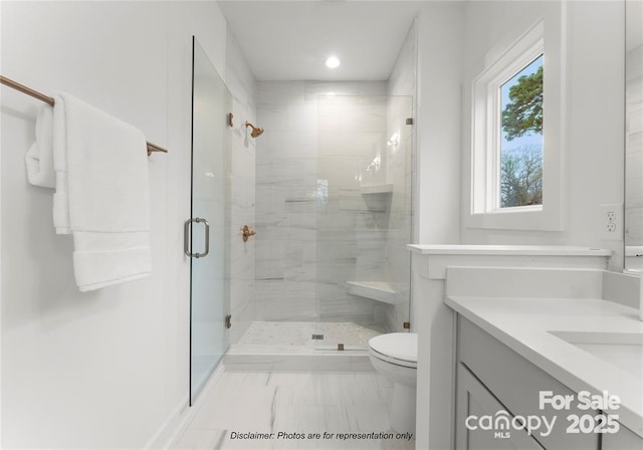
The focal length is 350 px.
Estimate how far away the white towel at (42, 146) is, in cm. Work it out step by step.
Opposite edges: (44, 104), (46, 188)
True size ~ 20.6 cm
Size in pixels = sqrt((46 - 44)**2 + (188 - 104)**2) = 84 px
Distance = focal length * true size / size in pixels = 350 * 20.6 / 84 = 85.8 cm
